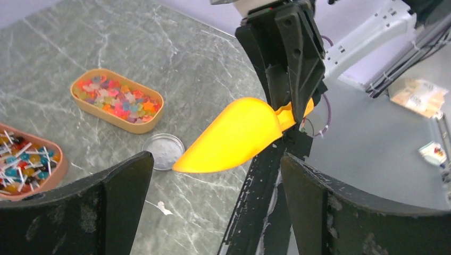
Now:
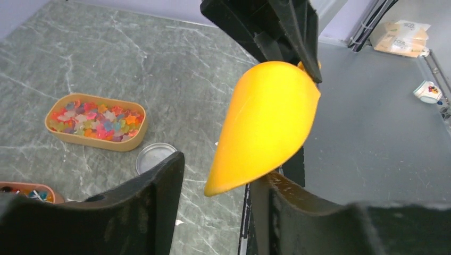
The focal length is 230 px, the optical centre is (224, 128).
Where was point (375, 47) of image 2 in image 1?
[392, 98]
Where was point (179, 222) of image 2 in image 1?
[168, 212]
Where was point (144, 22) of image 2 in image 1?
[182, 22]
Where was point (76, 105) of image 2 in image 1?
[102, 80]
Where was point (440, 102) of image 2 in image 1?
[443, 165]
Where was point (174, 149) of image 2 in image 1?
[180, 143]
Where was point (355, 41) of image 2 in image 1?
[373, 88]
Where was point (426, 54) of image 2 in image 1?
[440, 117]
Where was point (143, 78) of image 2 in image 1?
[168, 71]
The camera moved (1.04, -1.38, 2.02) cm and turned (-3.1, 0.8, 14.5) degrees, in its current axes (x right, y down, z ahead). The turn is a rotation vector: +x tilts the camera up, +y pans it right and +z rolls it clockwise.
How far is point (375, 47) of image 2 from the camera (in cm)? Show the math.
Same point in image 1: (392, 98)
Lens distortion: small
Corrected for the turn = (392, 98) rotated by (3.1, -0.8, -14.5) degrees = (375, 45)
Shift in y = 45 − 47 = -2 px, too small to triangulate
Depth ≈ 74.9 cm
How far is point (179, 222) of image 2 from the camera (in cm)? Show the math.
Same point in image 1: (168, 212)
Lens distortion: small
Corrected for the turn = (168, 212) rotated by (3.1, -0.8, -14.5) degrees = (187, 210)
Shift in y = 210 − 222 = -12 px
Pixels from centre = 210 − 128 = 82 px
Depth = (focal length × move down − pixels from centre × move ahead) ÷ shift = (230 × (-1.38) − 82 × 2.02) ÷ (-12) = (-317.4 − 165.64) ÷ (-12) = -483.04 ÷ (-12) = 40.3 cm
